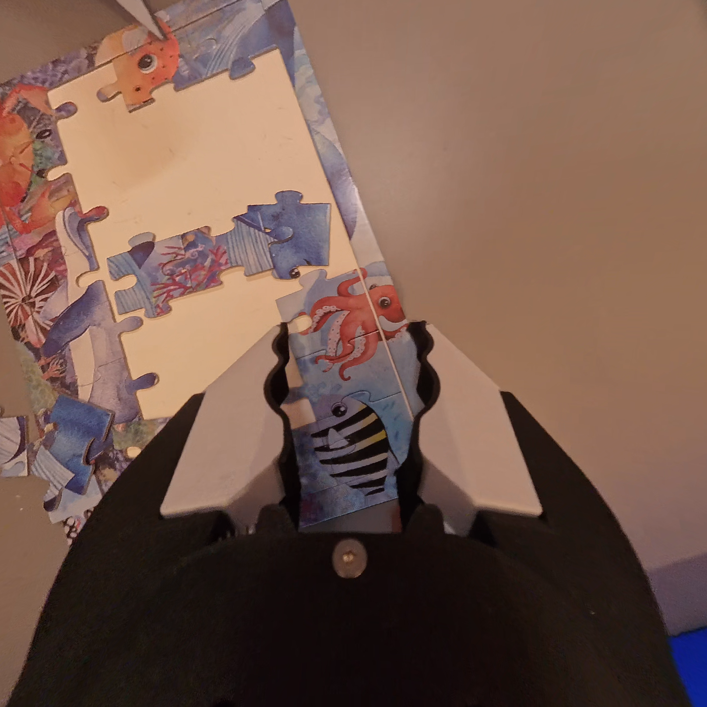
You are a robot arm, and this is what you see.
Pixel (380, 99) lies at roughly 16 cm from the camera.
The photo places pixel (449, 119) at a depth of 16 cm.
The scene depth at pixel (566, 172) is 15 cm.
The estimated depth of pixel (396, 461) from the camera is 15 cm.
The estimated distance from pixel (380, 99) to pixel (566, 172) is 10 cm.
